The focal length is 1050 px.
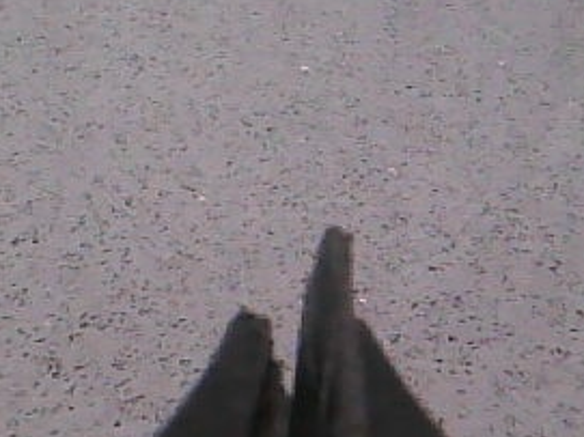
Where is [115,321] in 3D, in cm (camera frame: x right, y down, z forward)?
(-5.9, 3.4, 35.9)

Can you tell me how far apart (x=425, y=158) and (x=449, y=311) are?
0.089 metres

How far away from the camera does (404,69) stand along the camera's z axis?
0.489 m

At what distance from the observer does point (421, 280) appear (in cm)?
37.9

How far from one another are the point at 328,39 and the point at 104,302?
20.1 centimetres

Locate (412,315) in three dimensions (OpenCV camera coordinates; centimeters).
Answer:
(4.2, 3.3, 36.6)

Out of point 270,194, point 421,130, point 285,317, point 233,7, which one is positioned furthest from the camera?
point 233,7

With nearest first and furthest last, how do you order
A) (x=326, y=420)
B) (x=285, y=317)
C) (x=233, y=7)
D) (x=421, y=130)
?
(x=326, y=420) → (x=285, y=317) → (x=421, y=130) → (x=233, y=7)

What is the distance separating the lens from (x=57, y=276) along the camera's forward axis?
374mm

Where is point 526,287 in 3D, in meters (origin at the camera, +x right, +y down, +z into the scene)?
(0.084, 0.025, 0.379)

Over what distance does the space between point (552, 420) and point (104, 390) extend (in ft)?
0.461

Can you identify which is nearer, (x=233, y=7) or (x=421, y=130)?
(x=421, y=130)

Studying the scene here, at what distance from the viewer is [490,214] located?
410 millimetres

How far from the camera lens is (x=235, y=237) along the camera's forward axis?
1.288 ft

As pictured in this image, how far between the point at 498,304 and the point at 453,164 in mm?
81

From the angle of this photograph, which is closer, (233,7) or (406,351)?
(406,351)

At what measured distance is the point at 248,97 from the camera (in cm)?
46.5

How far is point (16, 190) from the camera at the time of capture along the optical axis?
1.342ft

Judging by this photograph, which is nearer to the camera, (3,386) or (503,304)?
(3,386)

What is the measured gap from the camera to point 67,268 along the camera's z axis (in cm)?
37.7

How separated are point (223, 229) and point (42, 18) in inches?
6.99

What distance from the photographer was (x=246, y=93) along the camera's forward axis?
0.468m

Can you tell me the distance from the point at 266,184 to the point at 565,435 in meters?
0.152
